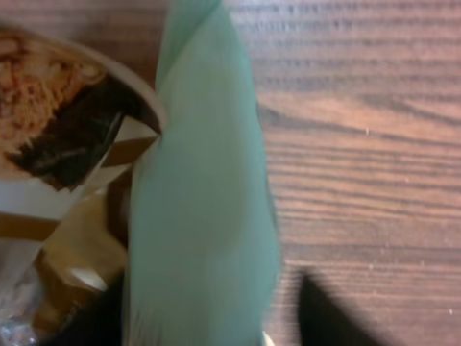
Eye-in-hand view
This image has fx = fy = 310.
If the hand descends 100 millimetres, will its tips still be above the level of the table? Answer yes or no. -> no
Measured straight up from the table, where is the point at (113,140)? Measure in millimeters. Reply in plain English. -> The point at (113,140) is 30 millimetres above the table.
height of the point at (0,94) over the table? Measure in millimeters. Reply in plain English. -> Measured up from the table, the point at (0,94) is at 32 millimetres.
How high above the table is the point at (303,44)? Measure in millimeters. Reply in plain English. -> Measured up from the table, the point at (303,44) is at 0 millimetres.
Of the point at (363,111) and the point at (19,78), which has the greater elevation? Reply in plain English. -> The one that's higher is the point at (19,78).
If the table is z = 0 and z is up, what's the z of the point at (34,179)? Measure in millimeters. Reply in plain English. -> Relative to the table, the height of the point at (34,179) is 34 millimetres.
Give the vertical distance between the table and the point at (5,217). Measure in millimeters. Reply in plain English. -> The point at (5,217) is 33 millimetres above the table.
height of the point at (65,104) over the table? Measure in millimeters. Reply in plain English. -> The point at (65,104) is 32 millimetres above the table.
